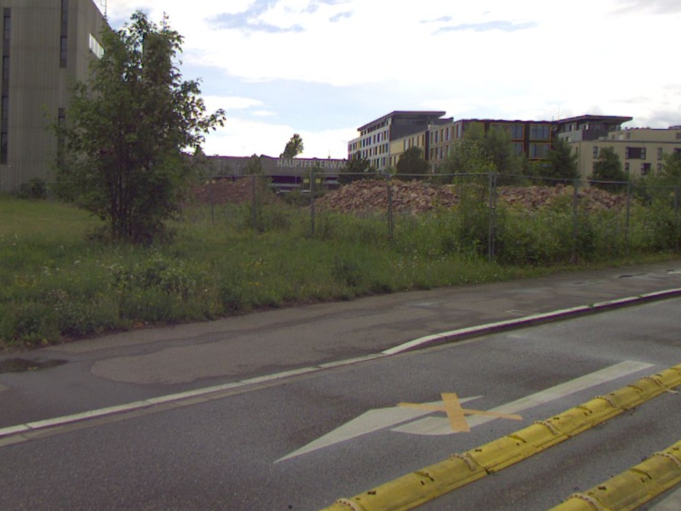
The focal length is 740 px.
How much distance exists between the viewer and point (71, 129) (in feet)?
52.7

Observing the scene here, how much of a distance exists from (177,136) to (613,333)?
9.76m

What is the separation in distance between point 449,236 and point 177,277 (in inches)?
324

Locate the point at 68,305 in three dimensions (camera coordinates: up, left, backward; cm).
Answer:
(-54, 289, -762)

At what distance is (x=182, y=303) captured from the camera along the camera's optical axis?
342 inches

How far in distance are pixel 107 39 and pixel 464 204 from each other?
8.51m

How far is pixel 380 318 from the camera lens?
9332 millimetres

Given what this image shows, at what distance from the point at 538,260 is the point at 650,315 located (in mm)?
5453

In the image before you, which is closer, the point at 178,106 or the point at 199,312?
the point at 199,312

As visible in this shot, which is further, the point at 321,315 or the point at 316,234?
the point at 316,234

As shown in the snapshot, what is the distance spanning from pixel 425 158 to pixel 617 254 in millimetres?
62306

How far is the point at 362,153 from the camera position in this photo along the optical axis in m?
79.7

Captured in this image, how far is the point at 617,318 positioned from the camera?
11.0 m

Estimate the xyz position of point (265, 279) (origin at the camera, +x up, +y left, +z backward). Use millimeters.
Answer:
(-339, 1085, -10714)

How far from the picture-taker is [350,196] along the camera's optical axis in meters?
40.8

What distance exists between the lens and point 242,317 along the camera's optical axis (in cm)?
900

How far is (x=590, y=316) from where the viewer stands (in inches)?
438

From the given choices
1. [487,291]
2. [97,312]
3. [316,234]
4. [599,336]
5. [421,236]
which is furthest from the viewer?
[316,234]

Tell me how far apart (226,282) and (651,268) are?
12.5 meters

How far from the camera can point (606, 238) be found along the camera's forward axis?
19.8 metres

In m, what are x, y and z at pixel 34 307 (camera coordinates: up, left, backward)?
(-0.55, 3.15, -7.31)

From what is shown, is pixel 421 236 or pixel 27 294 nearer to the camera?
pixel 27 294

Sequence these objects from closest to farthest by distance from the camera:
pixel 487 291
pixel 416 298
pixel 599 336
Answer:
pixel 599 336 → pixel 416 298 → pixel 487 291
